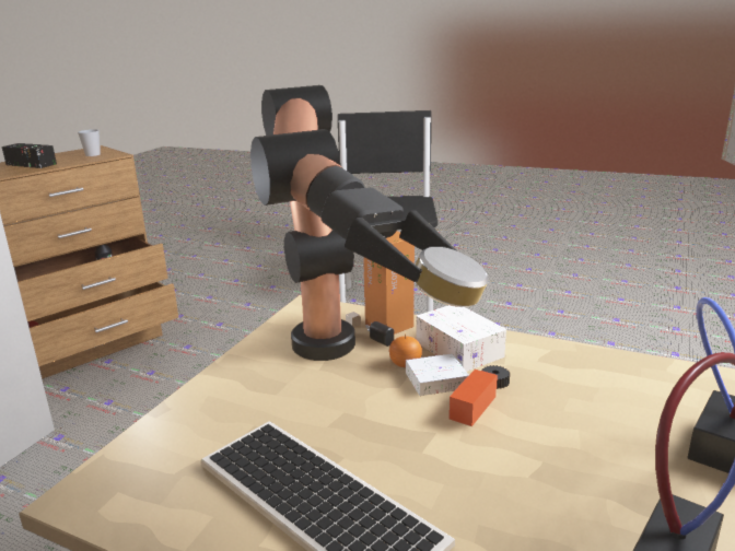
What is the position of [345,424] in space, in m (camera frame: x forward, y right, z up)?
(1.020, -0.036, -0.238)

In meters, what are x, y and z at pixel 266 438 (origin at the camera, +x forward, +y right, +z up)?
(0.960, -0.153, -0.247)

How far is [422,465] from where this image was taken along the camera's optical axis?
3.044 feet

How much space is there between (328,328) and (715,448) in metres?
0.641

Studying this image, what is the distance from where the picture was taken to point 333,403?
1075mm

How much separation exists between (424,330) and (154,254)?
60.45 inches

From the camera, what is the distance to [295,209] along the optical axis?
3.784ft

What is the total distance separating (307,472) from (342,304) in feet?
1.930

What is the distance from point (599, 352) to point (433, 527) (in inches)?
22.59

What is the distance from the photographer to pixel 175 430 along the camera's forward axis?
1.011 metres

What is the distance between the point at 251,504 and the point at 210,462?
0.102 metres

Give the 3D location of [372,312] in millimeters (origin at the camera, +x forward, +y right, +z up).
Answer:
(1310, 10, -75)

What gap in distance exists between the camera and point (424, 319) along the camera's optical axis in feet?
4.030

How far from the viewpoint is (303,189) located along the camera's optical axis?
0.854 metres

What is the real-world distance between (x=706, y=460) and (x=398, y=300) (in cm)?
58.2

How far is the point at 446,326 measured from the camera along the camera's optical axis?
120.1 cm

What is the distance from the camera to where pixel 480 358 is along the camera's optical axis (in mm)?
1173

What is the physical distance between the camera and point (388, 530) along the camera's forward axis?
793 millimetres
